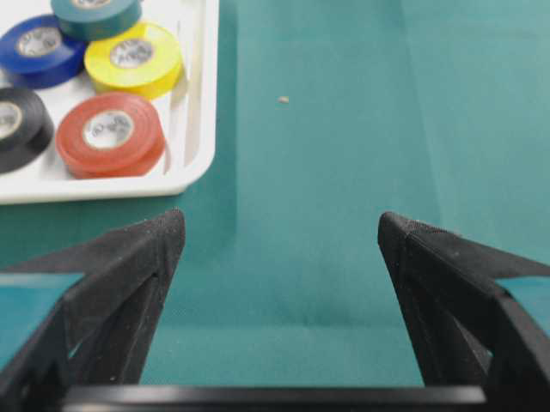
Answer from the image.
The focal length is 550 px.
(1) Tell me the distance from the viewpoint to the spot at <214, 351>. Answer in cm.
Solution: 31.4
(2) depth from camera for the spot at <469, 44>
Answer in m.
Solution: 0.459
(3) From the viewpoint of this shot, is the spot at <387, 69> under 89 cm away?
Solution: yes
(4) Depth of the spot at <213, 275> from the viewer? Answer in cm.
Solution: 34.2
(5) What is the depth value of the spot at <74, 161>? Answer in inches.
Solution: 14.7
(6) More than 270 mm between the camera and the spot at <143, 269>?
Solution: no
